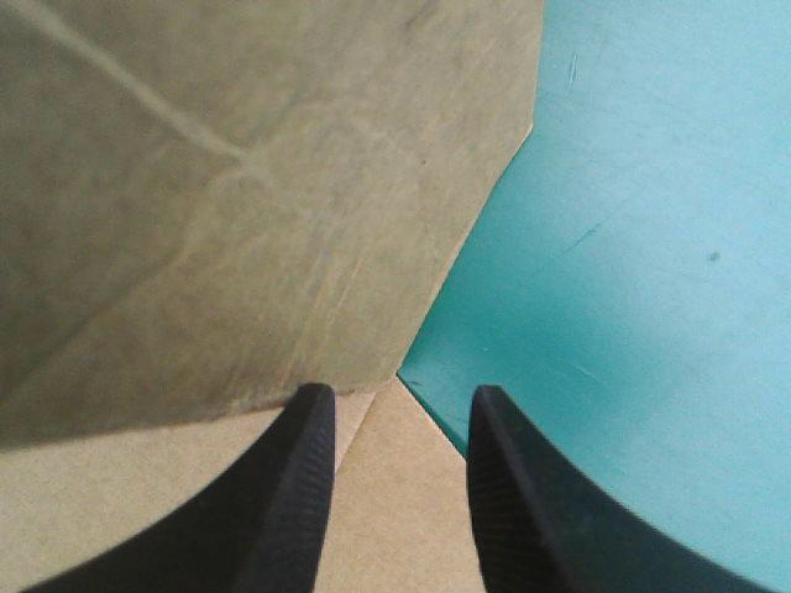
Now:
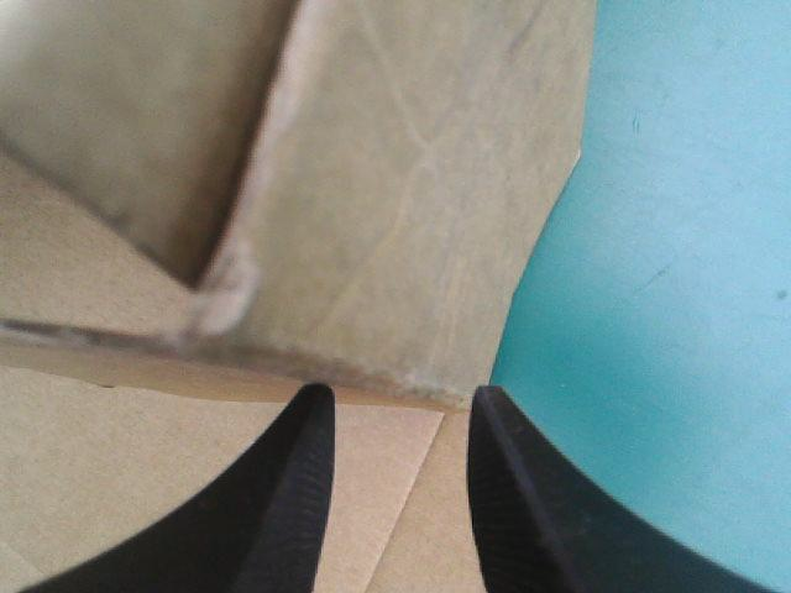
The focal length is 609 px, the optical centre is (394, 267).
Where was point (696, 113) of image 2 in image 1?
[635, 59]
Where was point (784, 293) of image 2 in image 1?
[716, 255]
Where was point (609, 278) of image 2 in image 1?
[539, 237]
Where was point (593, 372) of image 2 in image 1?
[519, 335]
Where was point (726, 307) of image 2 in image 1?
[656, 268]
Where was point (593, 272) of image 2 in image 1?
[523, 230]
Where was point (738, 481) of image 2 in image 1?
[660, 447]
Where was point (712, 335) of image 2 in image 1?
[641, 297]
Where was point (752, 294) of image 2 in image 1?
[683, 255]
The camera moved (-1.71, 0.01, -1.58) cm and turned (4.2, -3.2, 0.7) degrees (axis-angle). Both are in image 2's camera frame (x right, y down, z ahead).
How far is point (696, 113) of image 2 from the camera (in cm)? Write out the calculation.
In image 1: (635, 59)
Lens distortion: small
With the camera's turn undone = (635, 59) rotated by (-4.2, 3.2, -0.7) degrees = (667, 100)
Disparity in x = 667 - 696 = -29 px
Pixels from centre = 667 - 394 = 273 px
Depth = (focal length × move right - pixels from centre × move ahead) / disparity = (609 × (-1.71) - 273 × (-1.58)) / (-29) = (-1041.39 - (-431.34)) / (-29) = -610.05 / (-29) = 21.0 cm
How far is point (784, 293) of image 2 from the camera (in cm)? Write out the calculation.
In image 1: (716, 255)
Lens distortion: small
With the camera's turn undone = (716, 255) rotated by (-4.2, 3.2, -0.7) degrees = (761, 296)
Disparity in x = 761 - 784 = -23 px
Pixels from centre = 761 - 394 = 367 px
Depth = (focal length × move right - pixels from centre × move ahead) / disparity = (609 × (-1.71) - 367 × (-1.58)) / (-23) = (-1041.39 - (-579.86)) / (-23) = -461.53 / (-23) = 20.1 cm
